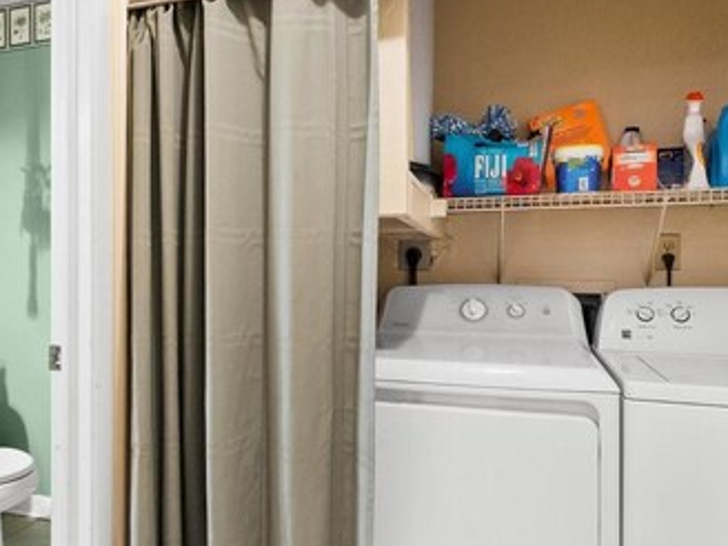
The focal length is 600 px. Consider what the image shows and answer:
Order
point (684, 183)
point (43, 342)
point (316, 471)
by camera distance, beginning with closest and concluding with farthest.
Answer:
point (316, 471)
point (684, 183)
point (43, 342)

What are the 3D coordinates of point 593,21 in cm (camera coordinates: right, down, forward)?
(77, -85, 210)

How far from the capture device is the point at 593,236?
211 cm

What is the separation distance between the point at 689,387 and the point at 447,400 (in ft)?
1.62

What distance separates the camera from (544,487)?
1324 mm

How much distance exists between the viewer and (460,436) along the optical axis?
1.38 meters

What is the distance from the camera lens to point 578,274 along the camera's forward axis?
212 cm

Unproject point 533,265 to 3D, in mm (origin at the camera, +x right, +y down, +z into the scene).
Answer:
(585, -26, 2153)

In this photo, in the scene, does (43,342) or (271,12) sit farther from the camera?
(43,342)

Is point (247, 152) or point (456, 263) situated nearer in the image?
point (247, 152)

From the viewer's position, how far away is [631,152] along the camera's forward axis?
1.89 meters

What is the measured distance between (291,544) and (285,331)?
470 mm

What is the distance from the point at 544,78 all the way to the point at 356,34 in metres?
1.03

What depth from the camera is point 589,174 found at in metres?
1.93

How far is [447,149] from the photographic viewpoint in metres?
2.04

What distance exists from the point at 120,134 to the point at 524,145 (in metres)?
1.26

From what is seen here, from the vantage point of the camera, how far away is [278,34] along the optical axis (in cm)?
133

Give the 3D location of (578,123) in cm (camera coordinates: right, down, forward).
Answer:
(69, -48, 201)

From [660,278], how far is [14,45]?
2996 millimetres

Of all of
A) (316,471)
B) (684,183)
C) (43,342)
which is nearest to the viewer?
(316,471)

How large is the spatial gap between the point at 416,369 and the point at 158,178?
0.76m

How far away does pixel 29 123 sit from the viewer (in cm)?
278
